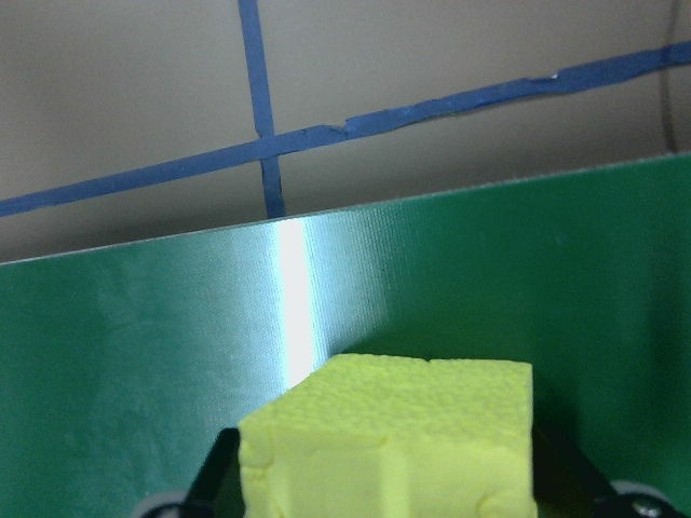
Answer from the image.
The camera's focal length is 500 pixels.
Relative to the camera, the block at (390, 442) sits at a depth of 4.3 inches.
Taking depth into account, the block at (390, 442) and the point at (103, 194) are 9.2 inches apart.
In the comparison between the point at (103, 194) and the point at (555, 434), the closer to the camera is the point at (555, 434).
The depth at the point at (249, 149) is 9.5 inches.
The 3D distance between the point at (490, 325) and the point at (249, 149) comes to 5.9 inches.
The z-distance from the camera to the point at (91, 343) is 7.7 inches.
